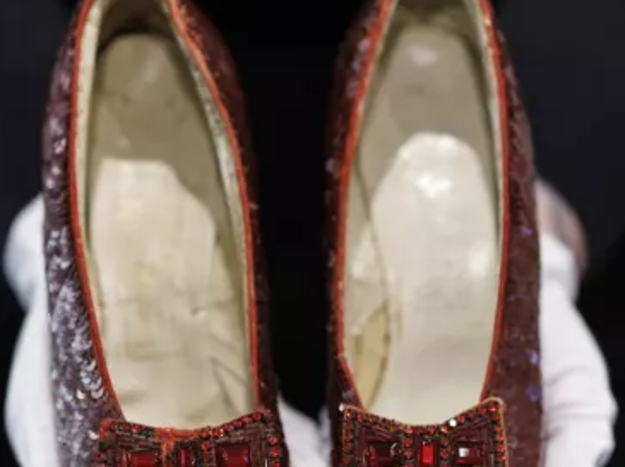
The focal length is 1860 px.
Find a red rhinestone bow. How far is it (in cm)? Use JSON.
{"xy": [190, 459], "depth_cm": 54.8}
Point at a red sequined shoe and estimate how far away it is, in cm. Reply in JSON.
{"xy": [432, 332], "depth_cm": 62.3}
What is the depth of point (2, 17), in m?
0.628
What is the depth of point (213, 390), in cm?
62.3
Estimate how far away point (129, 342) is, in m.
0.614
